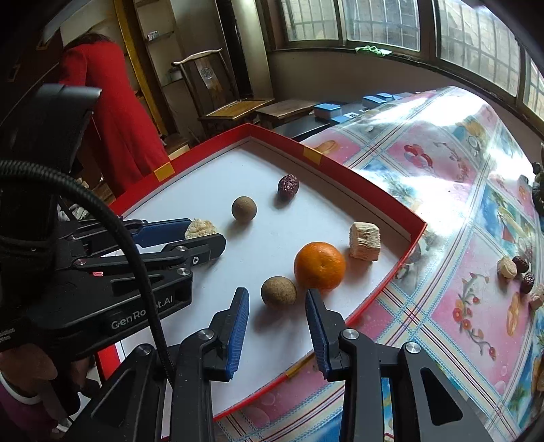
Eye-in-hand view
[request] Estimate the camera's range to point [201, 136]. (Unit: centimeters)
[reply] around 179.8 centimeters
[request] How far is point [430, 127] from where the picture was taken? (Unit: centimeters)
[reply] around 23.7 centimeters
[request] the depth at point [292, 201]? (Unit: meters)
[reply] around 0.199 meters
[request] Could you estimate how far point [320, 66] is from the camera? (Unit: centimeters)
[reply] around 123.4 centimeters
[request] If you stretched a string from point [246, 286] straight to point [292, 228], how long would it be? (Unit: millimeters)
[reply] around 62 millimeters
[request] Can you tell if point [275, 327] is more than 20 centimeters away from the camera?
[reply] no
